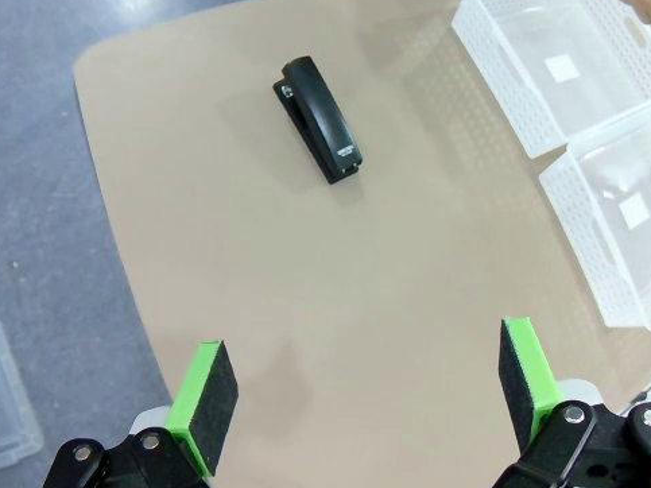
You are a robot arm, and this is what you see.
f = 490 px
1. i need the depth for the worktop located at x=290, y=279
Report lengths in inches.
17.1 in
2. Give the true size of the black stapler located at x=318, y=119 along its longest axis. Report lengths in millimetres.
119 mm
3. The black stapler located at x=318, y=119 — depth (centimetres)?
43.4 cm
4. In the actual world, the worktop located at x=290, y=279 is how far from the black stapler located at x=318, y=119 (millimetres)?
146 mm
